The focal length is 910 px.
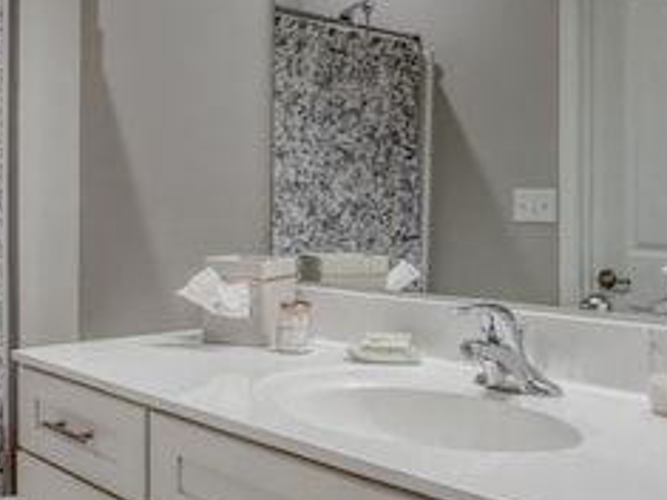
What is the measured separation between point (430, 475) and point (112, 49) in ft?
5.83

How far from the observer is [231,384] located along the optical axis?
4.64 feet

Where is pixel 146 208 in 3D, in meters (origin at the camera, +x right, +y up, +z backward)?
(-0.49, 0.11, -2.28)

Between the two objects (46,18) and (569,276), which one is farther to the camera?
(46,18)

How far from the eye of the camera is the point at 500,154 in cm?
164

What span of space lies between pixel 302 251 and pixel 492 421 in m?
0.71

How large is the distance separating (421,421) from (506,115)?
559 mm

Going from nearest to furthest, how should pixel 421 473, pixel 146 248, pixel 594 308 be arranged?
pixel 421 473
pixel 594 308
pixel 146 248

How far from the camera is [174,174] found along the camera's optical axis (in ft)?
7.20

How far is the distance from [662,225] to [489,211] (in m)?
0.30

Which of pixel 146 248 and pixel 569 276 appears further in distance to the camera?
pixel 146 248

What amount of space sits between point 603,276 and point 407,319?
1.24 feet

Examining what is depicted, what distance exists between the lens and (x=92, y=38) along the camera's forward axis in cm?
247

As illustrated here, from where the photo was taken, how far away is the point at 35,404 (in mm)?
1620

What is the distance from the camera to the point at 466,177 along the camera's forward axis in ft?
5.50

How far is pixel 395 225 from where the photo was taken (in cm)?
178

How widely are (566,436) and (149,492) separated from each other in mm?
597

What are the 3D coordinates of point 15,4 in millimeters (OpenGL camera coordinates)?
(-887, 684, -2429)

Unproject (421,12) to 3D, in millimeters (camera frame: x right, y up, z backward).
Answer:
(156, 446, -1751)

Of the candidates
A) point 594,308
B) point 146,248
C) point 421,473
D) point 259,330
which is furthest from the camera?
point 146,248

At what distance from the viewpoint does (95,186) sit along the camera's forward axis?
2451mm

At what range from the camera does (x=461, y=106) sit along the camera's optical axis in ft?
5.56

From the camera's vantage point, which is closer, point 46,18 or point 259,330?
point 259,330
